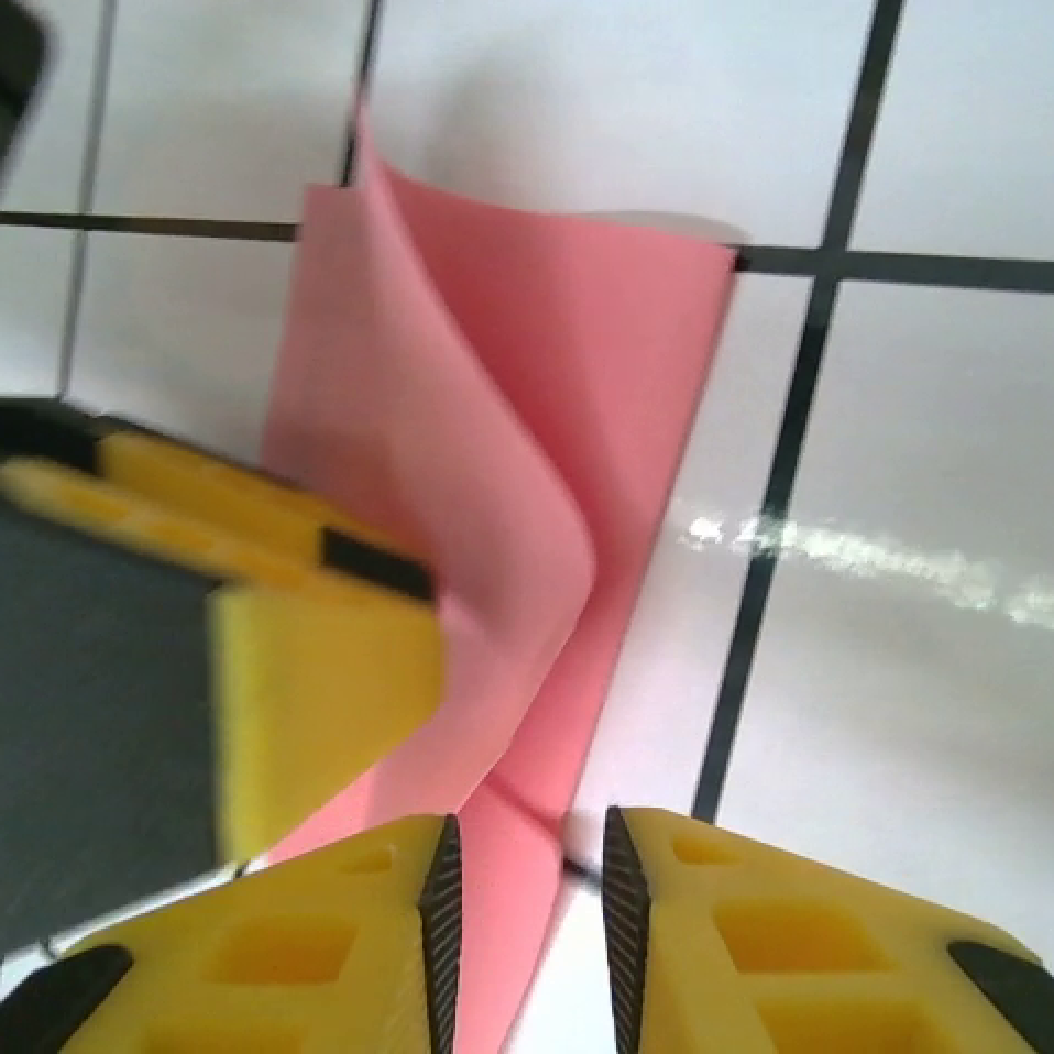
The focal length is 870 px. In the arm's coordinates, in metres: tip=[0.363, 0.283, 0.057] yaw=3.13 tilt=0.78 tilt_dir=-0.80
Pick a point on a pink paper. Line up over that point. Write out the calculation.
Pink paper: pixel (493, 370)
Spot straight below the gripper: (706, 775)
Offset right in the picture ≈ -0.036 m
Offset up in the picture ≈ 0.067 m
Picture right, in the arm's axes = (cos(yaw), sin(yaw)) = (cos(3.13), sin(3.13)) = (-1.000, 0.012)
Picture up, in the arm's axes = (-sin(yaw), cos(yaw)) = (-0.012, -1.000)
Move = offset right × picture right + offset up × picture up = -0.036 × (-1.000, 0.012) + 0.067 × (-0.012, -1.000) = (0.035, -0.067) m
Goal = tip + move = (0.363, 0.283) + (0.035, -0.067) = (0.398, 0.216) m
Distance to move = √(0.035² + (-0.067)²) = 0.076 m
Lined up to begin with (within 0.02 m)? 0.076 ≥ 0.02, so no
